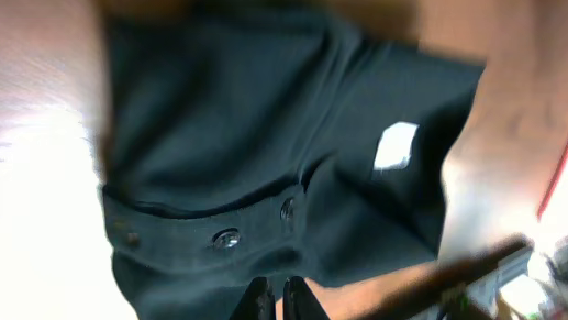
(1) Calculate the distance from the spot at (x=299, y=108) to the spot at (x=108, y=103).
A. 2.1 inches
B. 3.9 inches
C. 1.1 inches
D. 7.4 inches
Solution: B.
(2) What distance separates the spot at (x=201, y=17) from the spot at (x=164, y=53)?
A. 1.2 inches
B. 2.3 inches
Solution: A.
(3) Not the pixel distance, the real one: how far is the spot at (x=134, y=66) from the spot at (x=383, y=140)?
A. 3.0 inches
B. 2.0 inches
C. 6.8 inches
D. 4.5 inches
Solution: C.
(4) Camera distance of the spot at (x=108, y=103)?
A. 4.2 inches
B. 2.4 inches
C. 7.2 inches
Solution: C.
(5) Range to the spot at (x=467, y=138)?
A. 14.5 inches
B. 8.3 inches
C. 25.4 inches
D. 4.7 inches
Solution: A.
